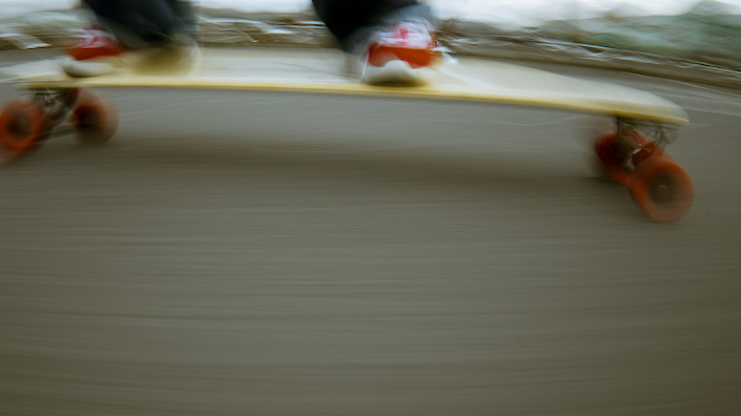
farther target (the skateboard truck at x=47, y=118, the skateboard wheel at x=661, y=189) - the skateboard truck
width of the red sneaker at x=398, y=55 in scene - 0.11m
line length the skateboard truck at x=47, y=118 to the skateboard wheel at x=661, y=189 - 0.88m
